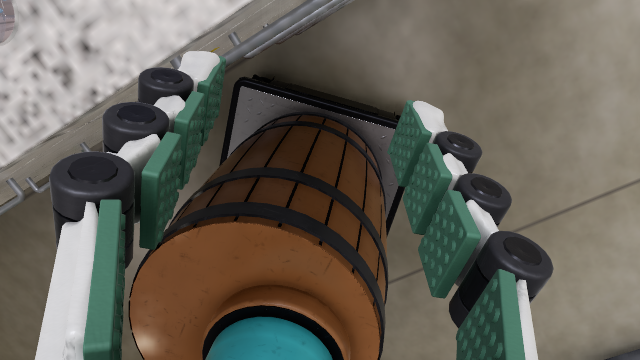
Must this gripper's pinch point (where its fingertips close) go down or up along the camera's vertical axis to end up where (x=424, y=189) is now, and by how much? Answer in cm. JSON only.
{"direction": "down", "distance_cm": 1.9}

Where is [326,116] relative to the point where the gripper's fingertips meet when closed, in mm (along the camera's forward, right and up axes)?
(909, 18, 131)

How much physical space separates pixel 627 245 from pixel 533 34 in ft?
2.21

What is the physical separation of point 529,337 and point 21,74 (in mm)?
401

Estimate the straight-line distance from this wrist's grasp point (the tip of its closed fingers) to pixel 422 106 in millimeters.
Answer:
39

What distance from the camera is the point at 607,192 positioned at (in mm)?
1249

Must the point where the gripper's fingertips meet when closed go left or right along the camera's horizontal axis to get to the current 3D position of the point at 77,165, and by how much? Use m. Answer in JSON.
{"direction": "left", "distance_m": 0.044}

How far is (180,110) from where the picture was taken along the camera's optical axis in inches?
4.58

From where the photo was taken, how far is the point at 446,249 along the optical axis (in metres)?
0.11

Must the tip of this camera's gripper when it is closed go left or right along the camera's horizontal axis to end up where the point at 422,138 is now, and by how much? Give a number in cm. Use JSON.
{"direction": "right", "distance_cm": 3.5}

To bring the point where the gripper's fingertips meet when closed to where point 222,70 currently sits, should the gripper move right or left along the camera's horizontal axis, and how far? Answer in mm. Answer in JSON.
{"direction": "left", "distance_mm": 29}

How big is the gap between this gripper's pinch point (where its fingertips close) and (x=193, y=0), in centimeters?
22.0

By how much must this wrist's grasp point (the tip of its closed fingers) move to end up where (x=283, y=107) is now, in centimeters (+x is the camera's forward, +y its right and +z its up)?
(95.5, -8.6, 15.9)

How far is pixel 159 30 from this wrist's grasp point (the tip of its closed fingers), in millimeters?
233

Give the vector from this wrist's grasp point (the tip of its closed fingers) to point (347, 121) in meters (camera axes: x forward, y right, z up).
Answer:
(0.949, 0.069, 0.125)

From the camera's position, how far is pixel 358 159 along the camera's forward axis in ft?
2.96

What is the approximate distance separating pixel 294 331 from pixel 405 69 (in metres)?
0.84

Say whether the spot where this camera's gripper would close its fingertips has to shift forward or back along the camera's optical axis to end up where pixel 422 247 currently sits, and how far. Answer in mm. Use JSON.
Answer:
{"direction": "back", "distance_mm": 23}

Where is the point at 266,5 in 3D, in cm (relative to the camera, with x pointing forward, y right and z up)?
(52.9, -6.2, 20.3)

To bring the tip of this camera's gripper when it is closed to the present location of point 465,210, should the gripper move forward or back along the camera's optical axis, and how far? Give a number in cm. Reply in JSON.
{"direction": "back", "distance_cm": 3.8}
